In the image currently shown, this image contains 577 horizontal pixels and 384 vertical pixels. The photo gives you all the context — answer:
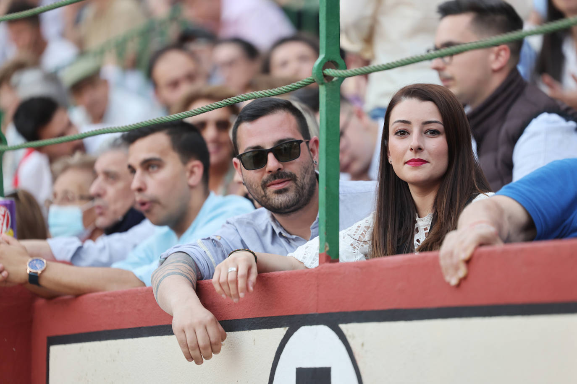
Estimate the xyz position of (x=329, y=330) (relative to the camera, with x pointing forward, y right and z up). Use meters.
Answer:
(3.73, 0.11, -0.36)

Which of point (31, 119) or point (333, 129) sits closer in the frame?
point (333, 129)

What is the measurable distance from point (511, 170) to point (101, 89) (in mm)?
6994

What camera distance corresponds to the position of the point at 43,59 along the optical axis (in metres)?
14.8

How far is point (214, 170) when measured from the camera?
8422 mm

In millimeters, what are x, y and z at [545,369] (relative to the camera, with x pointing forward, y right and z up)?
(2930, 525, -365)

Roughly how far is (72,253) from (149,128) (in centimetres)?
73

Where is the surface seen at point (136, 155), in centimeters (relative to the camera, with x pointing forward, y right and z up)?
(703, -75, 18)

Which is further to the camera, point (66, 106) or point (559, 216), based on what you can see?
point (66, 106)

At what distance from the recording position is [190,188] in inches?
276

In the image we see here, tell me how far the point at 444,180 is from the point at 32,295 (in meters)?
2.21

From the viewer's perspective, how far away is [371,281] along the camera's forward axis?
355 centimetres

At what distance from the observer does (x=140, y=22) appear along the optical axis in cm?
1425

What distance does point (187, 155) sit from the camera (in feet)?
23.1

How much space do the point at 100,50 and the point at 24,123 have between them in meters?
3.27

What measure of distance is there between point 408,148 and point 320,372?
829 millimetres

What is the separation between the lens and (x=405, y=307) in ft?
11.2

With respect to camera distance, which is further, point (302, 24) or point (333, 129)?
point (302, 24)

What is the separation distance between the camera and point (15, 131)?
40.2 feet

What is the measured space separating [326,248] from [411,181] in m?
0.56

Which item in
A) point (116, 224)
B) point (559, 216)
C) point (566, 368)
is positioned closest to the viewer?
point (566, 368)

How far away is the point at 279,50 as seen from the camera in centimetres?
999

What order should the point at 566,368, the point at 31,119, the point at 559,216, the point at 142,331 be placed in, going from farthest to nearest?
the point at 31,119 > the point at 142,331 > the point at 559,216 > the point at 566,368
